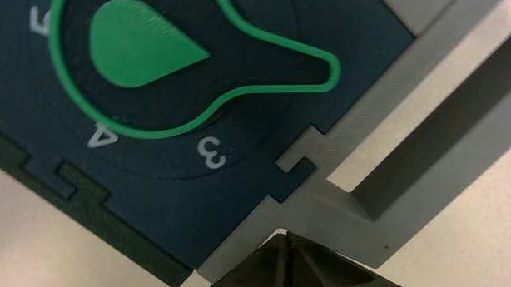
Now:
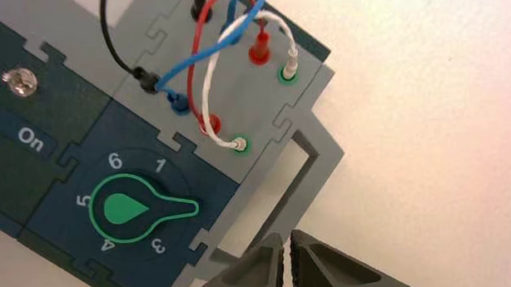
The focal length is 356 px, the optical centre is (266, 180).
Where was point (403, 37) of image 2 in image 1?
out of view
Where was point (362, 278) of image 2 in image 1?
on the gripper
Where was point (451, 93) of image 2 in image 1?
out of view
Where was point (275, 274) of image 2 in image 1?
on the gripper
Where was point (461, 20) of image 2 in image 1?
out of view
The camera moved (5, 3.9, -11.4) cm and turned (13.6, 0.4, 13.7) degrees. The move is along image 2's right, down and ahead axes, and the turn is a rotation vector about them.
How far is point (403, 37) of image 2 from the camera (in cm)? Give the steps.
Match in image 1: out of view, so can't triangulate
Depth by eye ~ 32.4 cm
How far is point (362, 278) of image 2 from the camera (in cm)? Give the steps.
Match in image 1: it moves with the camera, so can't triangulate
Depth by eye ~ 9.2 cm
